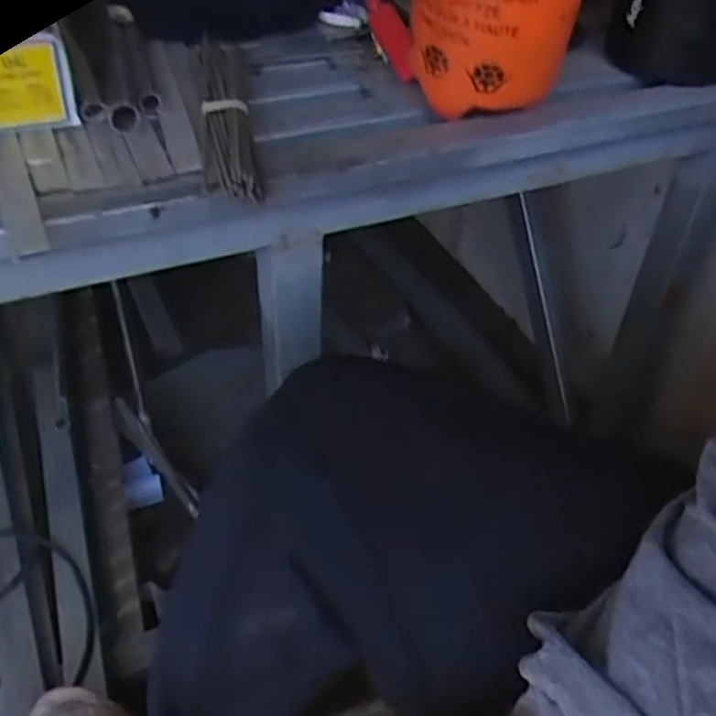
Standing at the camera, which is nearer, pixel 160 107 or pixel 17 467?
pixel 160 107

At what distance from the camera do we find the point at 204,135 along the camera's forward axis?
582mm

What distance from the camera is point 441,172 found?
62.8cm

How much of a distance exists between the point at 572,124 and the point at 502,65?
106 mm

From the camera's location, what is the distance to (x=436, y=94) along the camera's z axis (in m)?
0.604

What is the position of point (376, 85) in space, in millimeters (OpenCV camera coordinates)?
(18, -264, 699)

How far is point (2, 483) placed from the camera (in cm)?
115.6

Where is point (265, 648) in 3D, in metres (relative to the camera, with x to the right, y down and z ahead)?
(-0.061, 0.191, 0.475)

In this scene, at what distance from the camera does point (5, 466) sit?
116.7 centimetres

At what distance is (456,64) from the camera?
1.908 feet

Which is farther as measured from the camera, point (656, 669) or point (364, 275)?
point (364, 275)

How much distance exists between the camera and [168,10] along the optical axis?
68.5cm

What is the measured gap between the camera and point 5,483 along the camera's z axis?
1147 millimetres

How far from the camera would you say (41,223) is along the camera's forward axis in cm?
48.9

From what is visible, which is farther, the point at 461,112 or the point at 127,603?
the point at 127,603

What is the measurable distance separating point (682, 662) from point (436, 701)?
0.519 feet

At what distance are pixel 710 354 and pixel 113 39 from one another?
94.8cm

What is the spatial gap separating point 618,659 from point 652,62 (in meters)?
0.638

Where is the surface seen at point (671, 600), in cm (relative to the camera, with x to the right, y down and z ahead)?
(13.8, 10.7, 31.9)

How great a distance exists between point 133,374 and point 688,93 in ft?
3.360

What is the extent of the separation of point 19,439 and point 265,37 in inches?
32.12

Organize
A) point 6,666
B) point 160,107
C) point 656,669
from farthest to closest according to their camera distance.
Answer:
1. point 6,666
2. point 160,107
3. point 656,669

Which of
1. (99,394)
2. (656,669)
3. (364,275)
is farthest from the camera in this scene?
(99,394)
